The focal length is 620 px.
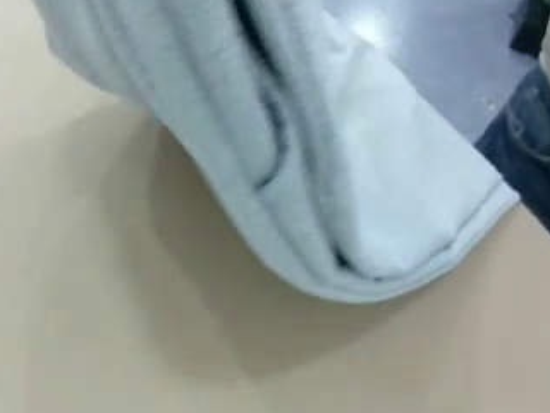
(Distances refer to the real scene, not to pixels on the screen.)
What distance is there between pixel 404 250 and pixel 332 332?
88 mm

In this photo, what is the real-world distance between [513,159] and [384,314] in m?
0.380

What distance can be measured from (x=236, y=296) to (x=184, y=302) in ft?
0.134

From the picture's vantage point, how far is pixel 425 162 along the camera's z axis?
0.574 metres

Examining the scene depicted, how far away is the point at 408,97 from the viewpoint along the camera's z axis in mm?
616

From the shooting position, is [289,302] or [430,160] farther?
[430,160]

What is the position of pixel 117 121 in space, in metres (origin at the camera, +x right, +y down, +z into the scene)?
(-0.142, -0.080, 0.559)

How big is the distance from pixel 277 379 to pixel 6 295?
22.4 cm

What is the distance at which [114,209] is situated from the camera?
512 mm

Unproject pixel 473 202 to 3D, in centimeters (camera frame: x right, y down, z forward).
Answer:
(18.3, -0.8, 56.1)

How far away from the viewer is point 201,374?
45.1 centimetres

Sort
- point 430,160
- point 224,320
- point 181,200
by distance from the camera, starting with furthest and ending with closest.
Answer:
point 430,160 → point 181,200 → point 224,320

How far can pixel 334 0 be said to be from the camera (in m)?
1.990

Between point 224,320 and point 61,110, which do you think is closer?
point 224,320

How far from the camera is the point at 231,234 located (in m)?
0.515

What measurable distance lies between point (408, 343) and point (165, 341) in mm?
193

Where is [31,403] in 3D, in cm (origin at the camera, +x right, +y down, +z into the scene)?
(-17.9, 14.2, 42.0)

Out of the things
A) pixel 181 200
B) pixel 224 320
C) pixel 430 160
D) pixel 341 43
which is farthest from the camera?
pixel 341 43

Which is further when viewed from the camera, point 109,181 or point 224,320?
point 109,181

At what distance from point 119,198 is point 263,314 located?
156mm

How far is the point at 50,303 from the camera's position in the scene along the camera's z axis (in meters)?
0.462

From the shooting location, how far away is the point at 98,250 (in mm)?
491

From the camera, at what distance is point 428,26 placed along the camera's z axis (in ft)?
6.572
